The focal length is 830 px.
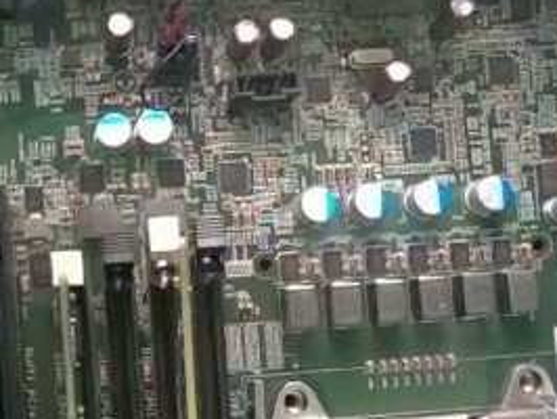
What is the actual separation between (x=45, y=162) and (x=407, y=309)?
0.092 meters

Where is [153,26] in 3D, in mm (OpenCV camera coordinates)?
(-30, -43, 198)

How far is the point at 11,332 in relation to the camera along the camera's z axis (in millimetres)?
179

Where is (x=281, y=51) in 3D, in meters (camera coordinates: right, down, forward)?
(0.000, -0.037, 0.199)

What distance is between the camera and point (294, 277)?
0.197m

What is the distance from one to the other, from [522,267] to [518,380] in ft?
0.088

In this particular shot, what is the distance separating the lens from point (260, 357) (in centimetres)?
19.4

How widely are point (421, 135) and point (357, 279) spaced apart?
38 mm

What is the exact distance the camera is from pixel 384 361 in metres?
0.199

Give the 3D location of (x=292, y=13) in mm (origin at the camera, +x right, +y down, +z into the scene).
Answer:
(3, -47, 206)

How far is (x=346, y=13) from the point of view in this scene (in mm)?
208

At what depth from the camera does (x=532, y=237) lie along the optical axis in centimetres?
21.0

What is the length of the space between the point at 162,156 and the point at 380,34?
0.199 feet

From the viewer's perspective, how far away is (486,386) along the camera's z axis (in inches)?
8.00

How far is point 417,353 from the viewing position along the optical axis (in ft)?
0.660

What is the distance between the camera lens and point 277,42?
194 millimetres

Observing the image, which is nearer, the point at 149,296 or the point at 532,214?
the point at 149,296

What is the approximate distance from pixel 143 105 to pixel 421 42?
0.069 m
